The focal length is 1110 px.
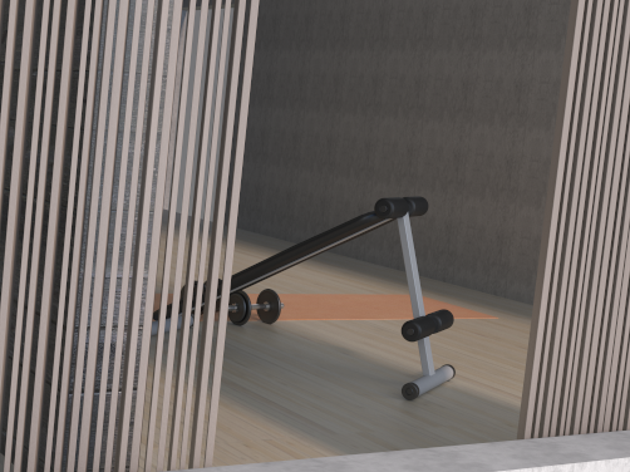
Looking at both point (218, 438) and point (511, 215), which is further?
point (511, 215)

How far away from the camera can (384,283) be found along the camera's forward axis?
7530 millimetres

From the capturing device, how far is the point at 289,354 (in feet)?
15.9

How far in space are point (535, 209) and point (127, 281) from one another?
538cm

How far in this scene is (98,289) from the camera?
216 cm

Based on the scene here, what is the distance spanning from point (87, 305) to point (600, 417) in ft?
5.13

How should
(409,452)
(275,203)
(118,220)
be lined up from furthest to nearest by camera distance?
(275,203)
(409,452)
(118,220)

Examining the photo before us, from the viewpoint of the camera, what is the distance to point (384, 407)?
413cm

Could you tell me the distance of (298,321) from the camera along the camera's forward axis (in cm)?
568

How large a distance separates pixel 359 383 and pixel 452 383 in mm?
438

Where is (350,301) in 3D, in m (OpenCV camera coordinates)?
(0.20, 0.38, 6.53)

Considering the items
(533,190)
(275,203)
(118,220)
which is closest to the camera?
(118,220)

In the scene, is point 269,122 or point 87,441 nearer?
point 87,441

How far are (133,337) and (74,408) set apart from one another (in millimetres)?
182

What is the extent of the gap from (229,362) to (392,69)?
14.3 feet

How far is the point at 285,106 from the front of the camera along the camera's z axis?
9.59 m

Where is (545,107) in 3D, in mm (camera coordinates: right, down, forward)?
(1456, -820, 7215)

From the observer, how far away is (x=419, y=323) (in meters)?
4.30

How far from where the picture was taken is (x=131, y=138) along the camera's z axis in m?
2.71

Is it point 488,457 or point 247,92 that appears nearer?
point 247,92

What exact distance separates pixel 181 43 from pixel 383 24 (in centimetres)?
352

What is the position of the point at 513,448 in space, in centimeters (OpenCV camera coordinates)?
(48, 52, 278)

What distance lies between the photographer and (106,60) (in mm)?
2100
